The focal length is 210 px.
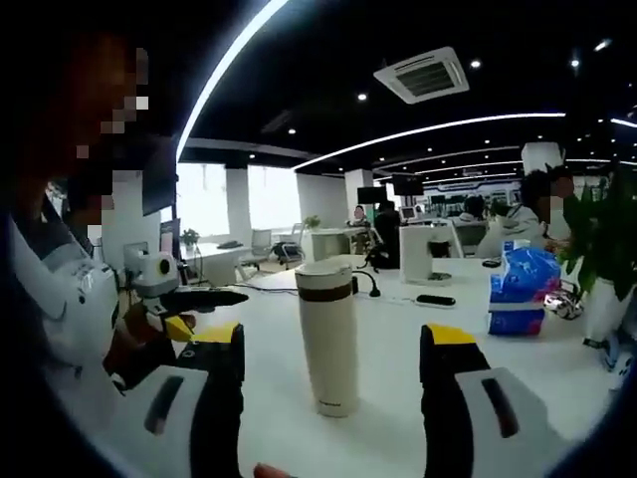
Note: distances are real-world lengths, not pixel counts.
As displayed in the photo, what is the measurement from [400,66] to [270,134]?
3.07 m

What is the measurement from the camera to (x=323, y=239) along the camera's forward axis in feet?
13.81

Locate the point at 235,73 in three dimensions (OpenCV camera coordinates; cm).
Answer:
(-123.1, -210.2, 193.2)

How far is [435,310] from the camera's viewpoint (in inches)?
19.41

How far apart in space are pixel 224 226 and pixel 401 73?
4543mm

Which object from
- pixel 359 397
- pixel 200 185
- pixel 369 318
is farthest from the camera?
pixel 200 185

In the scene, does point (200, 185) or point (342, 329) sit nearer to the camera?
point (342, 329)

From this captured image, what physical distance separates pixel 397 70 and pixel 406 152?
364.9 cm

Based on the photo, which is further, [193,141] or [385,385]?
[193,141]

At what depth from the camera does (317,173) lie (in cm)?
619.6

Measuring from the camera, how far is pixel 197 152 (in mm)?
3875

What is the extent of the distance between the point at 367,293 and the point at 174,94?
331.5 centimetres

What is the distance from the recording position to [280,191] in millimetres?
5649

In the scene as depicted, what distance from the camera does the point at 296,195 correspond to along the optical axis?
603.4 cm

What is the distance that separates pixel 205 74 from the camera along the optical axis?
168.9cm

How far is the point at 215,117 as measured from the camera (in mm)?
2842

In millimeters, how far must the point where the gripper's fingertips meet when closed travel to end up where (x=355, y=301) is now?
549

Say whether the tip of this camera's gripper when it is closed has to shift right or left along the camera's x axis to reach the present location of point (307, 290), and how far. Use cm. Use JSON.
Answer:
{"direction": "left", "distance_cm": 3.3}

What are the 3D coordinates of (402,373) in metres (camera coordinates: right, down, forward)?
(0.123, 0.237, 0.283)

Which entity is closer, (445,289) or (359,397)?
(359,397)

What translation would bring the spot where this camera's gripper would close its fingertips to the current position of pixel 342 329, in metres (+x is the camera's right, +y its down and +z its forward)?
(0.002, 0.040, 0.069)

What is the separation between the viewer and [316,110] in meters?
3.23

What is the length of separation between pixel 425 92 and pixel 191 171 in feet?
15.56

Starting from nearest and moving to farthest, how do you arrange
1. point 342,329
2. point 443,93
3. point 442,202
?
point 342,329
point 443,93
point 442,202

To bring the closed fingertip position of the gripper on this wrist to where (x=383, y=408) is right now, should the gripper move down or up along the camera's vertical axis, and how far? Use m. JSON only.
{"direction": "down", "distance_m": 0.192}

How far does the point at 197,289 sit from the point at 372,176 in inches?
244.14

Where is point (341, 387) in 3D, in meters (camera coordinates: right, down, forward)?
(0.015, 0.185, 0.203)
